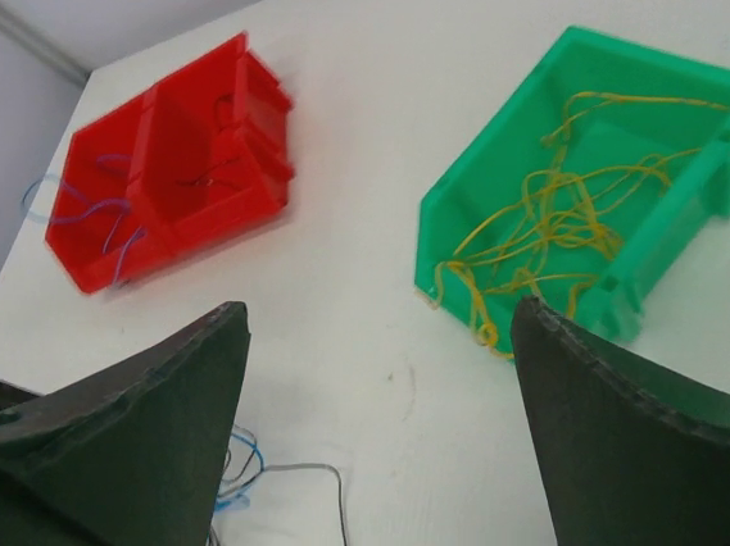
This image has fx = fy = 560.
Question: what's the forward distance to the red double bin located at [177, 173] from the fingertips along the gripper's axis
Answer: roughly 31.0 centimetres

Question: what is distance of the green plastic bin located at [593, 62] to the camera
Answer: roughly 33.0 centimetres

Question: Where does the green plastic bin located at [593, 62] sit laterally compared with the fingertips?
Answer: right 12.6 centimetres

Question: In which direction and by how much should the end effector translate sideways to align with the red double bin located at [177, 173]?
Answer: left 19.8 centimetres

